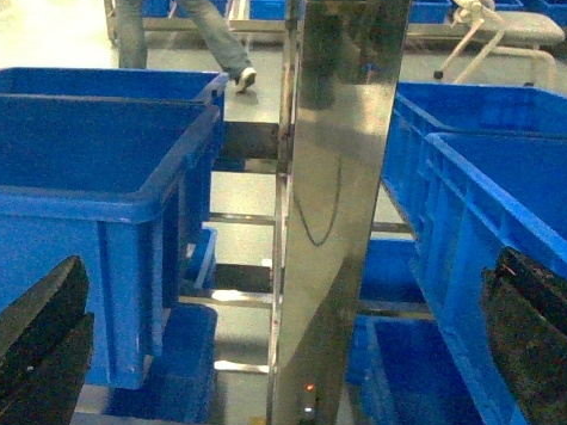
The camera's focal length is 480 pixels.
how far forward must the claw go to be level with the blue box near <7, 204>
Options: 95 millimetres | 46 millimetres | 22 millimetres | 196 millimetres
Answer: 196 millimetres
Sideways move to line up with the blue box near <7, 204>, please.
Options: 170 millimetres to the right | 170 millimetres to the left
Answer: 170 millimetres to the left
